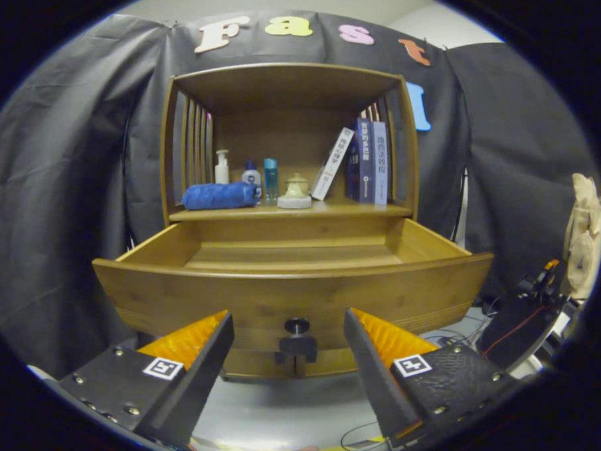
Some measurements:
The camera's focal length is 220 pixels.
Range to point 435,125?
0.778 m

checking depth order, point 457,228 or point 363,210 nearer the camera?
Point 363,210

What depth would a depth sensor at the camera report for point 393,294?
0.153 m

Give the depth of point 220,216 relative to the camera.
0.412 m

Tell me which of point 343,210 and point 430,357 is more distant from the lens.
Point 343,210

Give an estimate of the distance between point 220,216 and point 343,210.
0.247 m

